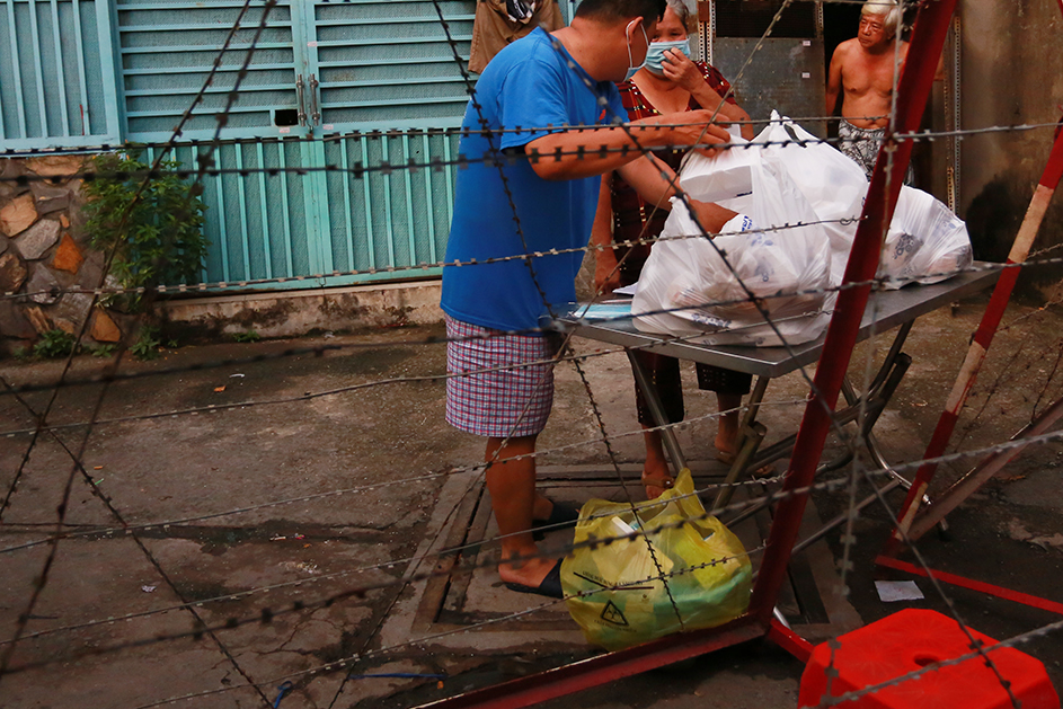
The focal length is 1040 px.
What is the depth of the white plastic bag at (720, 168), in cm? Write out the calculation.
Edge pixels: (736, 125), (736, 213)
True span: about 25.3 cm
Apparent span = 213 - 125 = 88 px
Distance = focal length * true span / apparent span = 1040 * 25.3 / 88 = 299.0 cm
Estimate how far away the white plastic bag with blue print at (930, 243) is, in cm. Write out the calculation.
Edge pixels: (903, 186), (903, 285)
True span: about 30.7 cm
Apparent span = 285 - 186 = 99 px
Distance = focal length * true span / apparent span = 1040 * 30.7 / 99 = 322.5 cm
